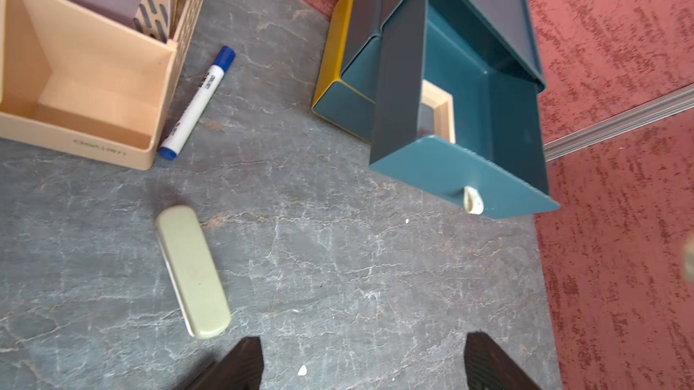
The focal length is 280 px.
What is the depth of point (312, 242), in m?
0.34
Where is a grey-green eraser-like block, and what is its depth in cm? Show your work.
Pixel: (183, 244)
Endpoints: (171, 207), (214, 336)
Apparent span = √((214 − 171)² + (336 − 207)²) = 136 px
Physical span ≈ 10.4 cm
Distance = focal length × physical span ÷ apparent span = 280 × 10.4 ÷ 136 = 21.4 cm
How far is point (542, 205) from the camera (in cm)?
26.4
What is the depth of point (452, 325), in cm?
44.2
